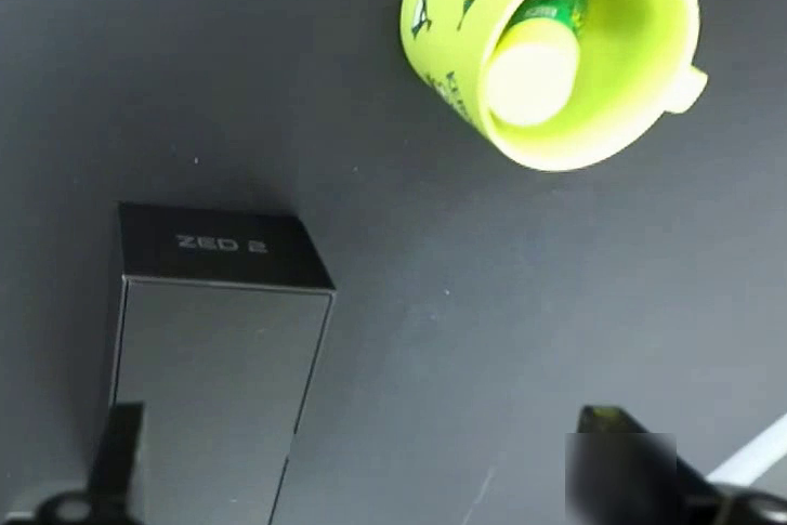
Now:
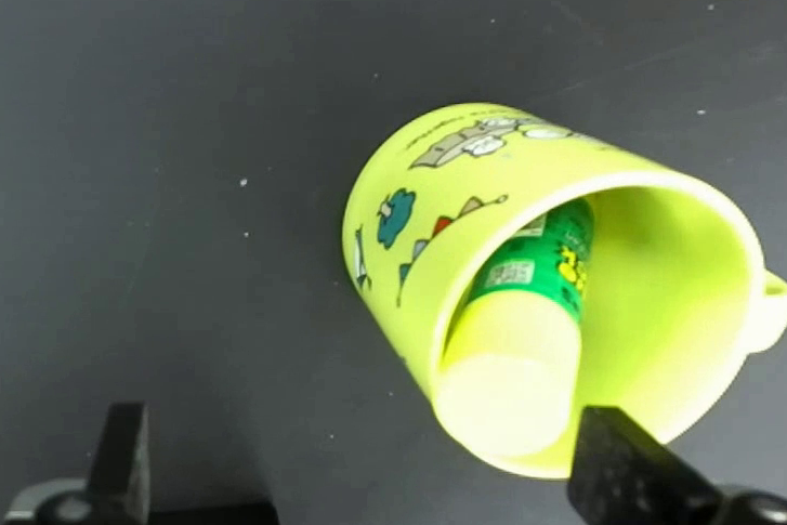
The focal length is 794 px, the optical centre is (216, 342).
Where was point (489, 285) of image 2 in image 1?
[527, 15]
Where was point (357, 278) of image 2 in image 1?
[413, 29]
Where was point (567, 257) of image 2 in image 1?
[576, 12]
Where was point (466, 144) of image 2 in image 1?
out of view
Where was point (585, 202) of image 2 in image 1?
out of view
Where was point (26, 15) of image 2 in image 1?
out of view
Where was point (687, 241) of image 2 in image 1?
[653, 16]
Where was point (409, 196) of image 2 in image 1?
out of view
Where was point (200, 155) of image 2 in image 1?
out of view
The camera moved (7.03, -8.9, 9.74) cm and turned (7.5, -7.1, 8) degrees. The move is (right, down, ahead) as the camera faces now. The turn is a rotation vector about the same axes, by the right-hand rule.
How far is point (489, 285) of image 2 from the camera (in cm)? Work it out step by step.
In image 1: (527, 15)
Lens distortion: small
Corrected for the turn = (527, 15) rotated by (-7.5, 7.1, -8) degrees = (585, 71)
Disparity in y = 71 - 285 = -214 px
Pixels from centre = 71 - 342 = -271 px
Depth = (focal length * move down - pixels from centre * move ahead) / disparity = (794 * (-8.9) - (-271) * 9.74) / (-214) = (-7066.6 - (-2639.54)) / (-214) = -4427.06 / (-214) = 20.7 cm
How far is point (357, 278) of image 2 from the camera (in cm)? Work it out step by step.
In image 1: (413, 29)
Lens distortion: small
Corrected for the turn = (413, 29) rotated by (-7.5, 7.1, -8) degrees = (471, 104)
Disparity in y = 104 - 278 = -174 px
Pixels from centre = 104 - 342 = -238 px
Depth = (focal length * move down - pixels from centre * move ahead) / disparity = (794 * (-8.9) - (-238) * 9.74) / (-174) = (-7066.6 - (-2318.12)) / (-174) = -4748.48 / (-174) = 27.3 cm
